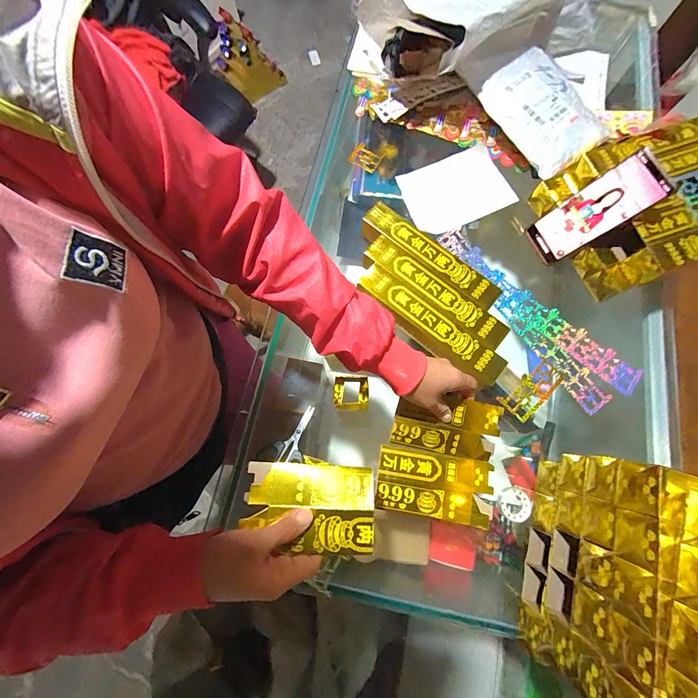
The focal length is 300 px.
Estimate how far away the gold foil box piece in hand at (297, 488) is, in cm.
31.1
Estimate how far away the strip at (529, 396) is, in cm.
44.1
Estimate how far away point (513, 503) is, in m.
0.398
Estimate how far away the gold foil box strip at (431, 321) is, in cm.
43.1
